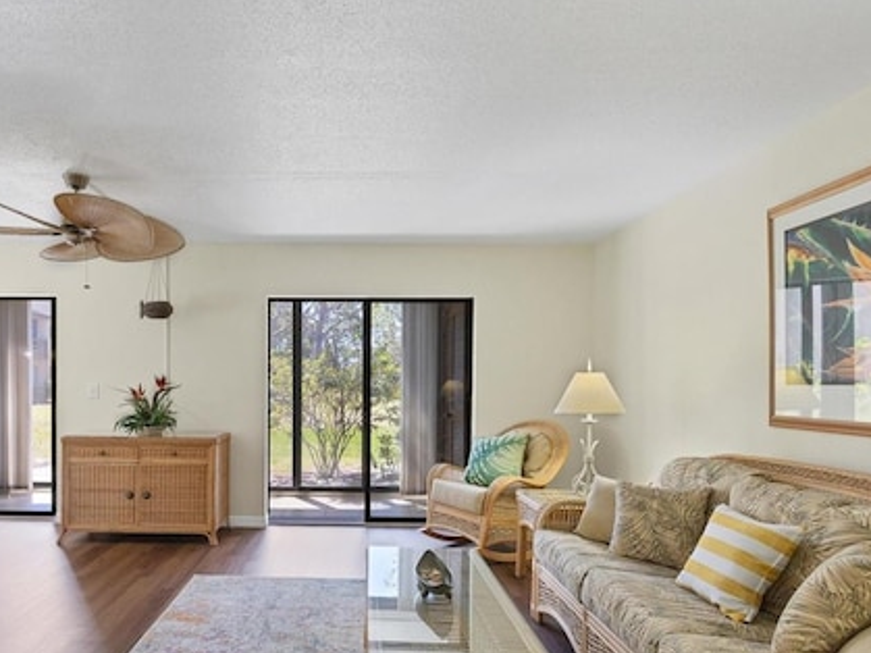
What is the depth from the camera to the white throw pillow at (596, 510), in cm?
325.6
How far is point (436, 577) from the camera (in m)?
2.604
